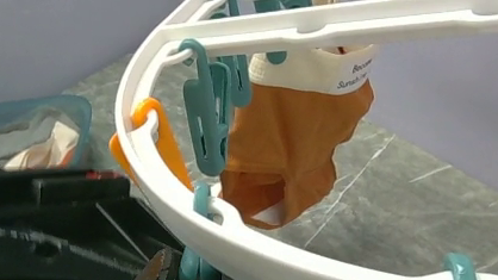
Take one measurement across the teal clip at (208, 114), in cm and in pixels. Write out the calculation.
Real span ≈ 5.8 cm
Edge pixels: (204, 49), (213, 175)
Apparent span = √((213 - 204)² + (175 - 49)²) = 126 px
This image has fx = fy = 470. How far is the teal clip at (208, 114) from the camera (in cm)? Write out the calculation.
Depth = focal length × real span / apparent span = 470 × 5.8 / 126 = 21.6 cm
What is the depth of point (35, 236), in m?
0.185
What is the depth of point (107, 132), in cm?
80.8
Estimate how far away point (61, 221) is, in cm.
21.0
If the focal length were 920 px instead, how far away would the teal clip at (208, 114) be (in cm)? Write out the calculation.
Depth = focal length × real span / apparent span = 920 × 5.8 / 126 = 42.3 cm
